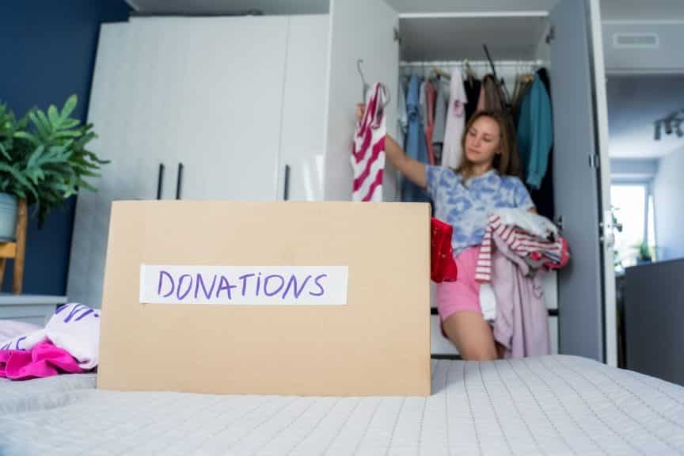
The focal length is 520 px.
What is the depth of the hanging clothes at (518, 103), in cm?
263.7
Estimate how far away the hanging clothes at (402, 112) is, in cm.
267.8
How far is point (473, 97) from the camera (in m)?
2.658
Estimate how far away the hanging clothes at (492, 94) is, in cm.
257.4
